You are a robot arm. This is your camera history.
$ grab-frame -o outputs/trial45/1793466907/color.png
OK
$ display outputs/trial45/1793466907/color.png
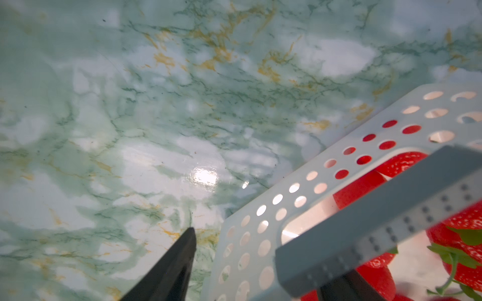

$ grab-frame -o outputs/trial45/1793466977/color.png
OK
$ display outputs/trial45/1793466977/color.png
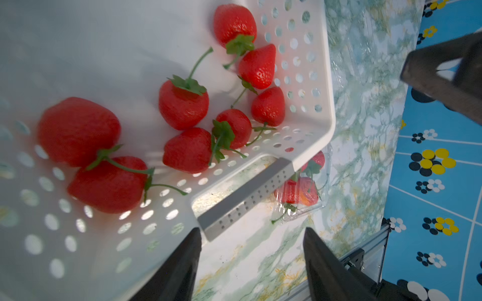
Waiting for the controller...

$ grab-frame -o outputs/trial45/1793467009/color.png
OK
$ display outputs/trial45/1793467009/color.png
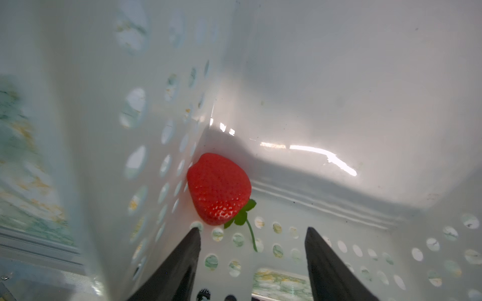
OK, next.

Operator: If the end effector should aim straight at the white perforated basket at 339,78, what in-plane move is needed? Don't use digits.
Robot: Five centimetres to the right / seven centimetres up
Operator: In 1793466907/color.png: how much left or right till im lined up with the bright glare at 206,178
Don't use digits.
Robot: Four centimetres to the left
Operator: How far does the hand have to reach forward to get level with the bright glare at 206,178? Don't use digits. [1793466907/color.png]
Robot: Five centimetres
